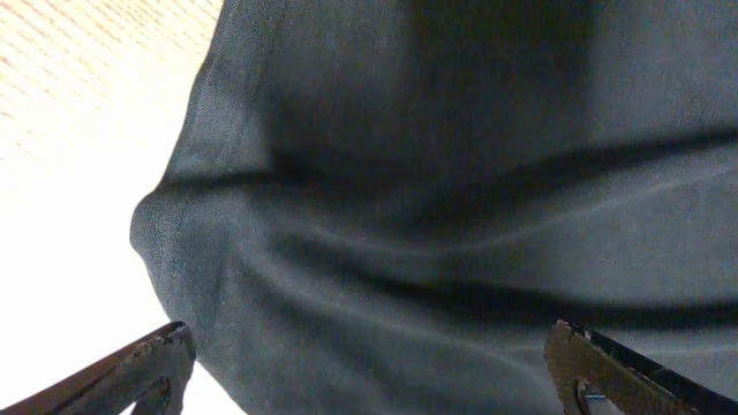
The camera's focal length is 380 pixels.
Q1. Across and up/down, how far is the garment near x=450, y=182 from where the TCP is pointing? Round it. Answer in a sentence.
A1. Slide 4 cm right and 0 cm up.

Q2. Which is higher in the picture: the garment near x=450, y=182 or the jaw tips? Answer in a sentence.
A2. The garment near x=450, y=182 is higher in the picture.

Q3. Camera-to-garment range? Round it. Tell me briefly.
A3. Somewhere near 18 cm.

